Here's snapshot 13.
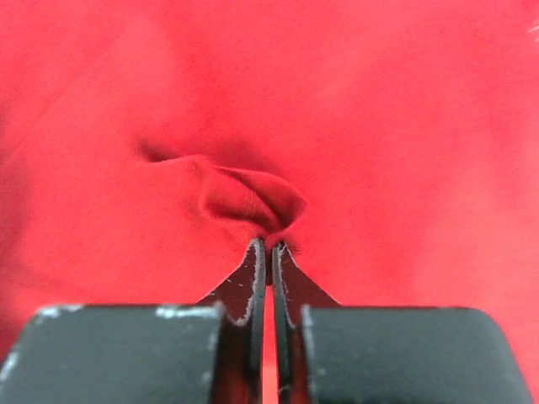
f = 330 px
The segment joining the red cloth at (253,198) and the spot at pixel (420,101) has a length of 9.9 centimetres.
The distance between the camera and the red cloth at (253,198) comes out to 16.1 centimetres.
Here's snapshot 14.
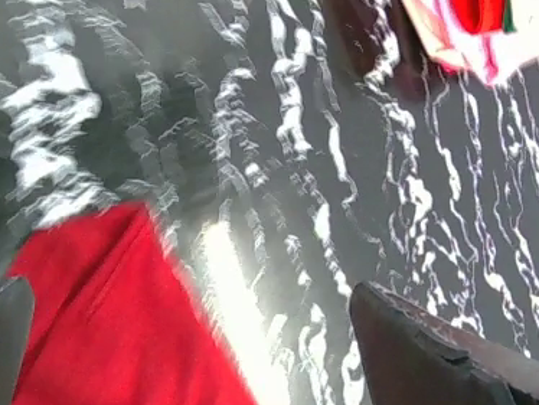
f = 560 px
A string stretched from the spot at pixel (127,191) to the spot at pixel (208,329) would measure 12.5 centimetres.
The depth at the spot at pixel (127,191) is 41.1 centimetres.
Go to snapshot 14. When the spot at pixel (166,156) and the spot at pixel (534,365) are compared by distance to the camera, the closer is the spot at pixel (534,365).
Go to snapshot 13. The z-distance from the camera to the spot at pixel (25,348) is 3.2 centimetres.
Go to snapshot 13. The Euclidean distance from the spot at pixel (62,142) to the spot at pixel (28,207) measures 3.7 centimetres.
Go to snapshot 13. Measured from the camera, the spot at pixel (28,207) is 16.2 centimetres away.
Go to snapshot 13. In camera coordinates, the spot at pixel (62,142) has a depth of 16.0 centimetres.
